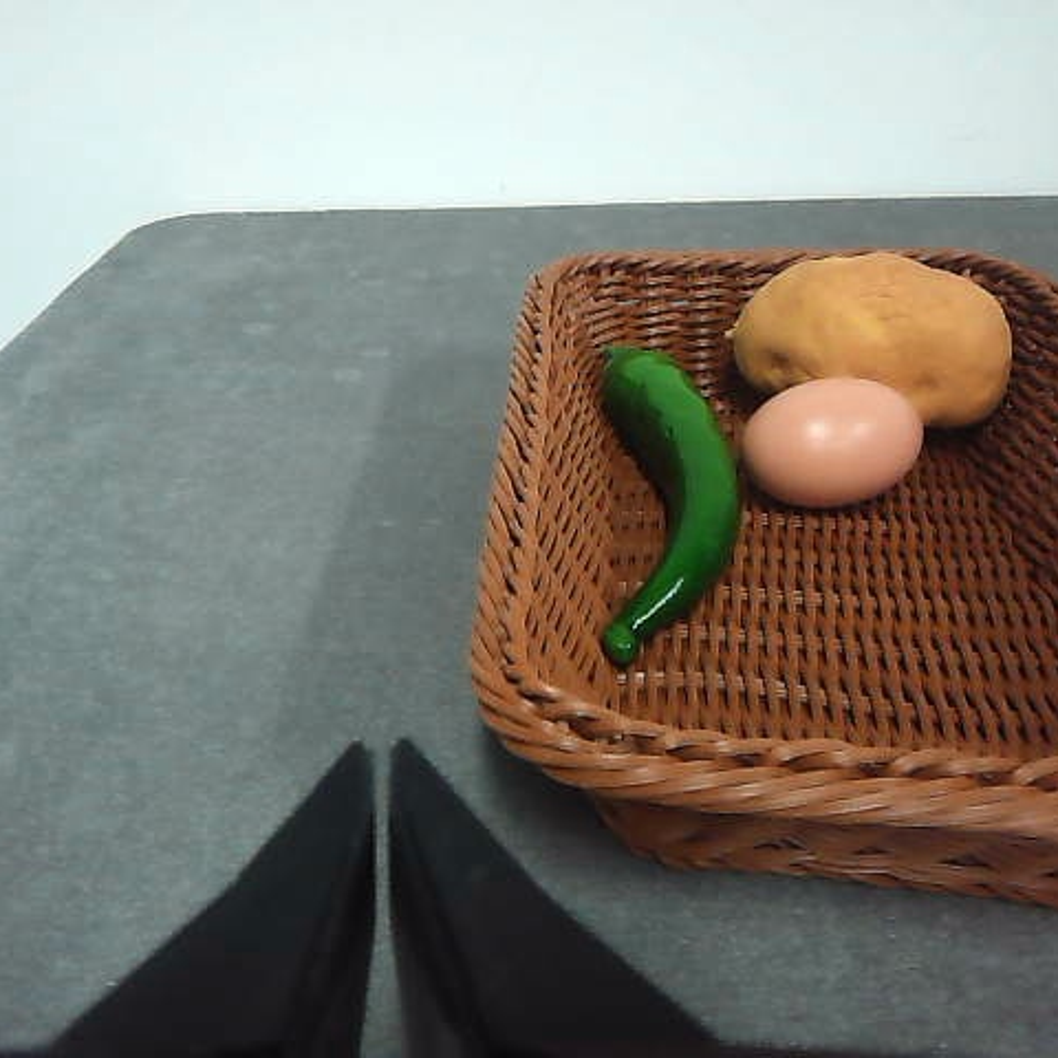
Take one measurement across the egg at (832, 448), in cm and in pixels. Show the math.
Real size: about 4.3 cm
Edge pixels: (832, 378), (832, 505)
Size in the image = 505 - 378 = 127 px
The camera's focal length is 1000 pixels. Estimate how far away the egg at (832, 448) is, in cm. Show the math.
Distance from the camera = focal length * real size / size in the image = 1000 * 4.3 / 127 = 33.9 cm
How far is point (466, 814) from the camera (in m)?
0.102
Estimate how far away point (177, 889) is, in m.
0.249
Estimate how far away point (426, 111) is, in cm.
68.1
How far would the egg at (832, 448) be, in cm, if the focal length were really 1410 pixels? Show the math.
Distance from the camera = focal length * real size / size in the image = 1410 * 4.3 / 127 = 47.7 cm
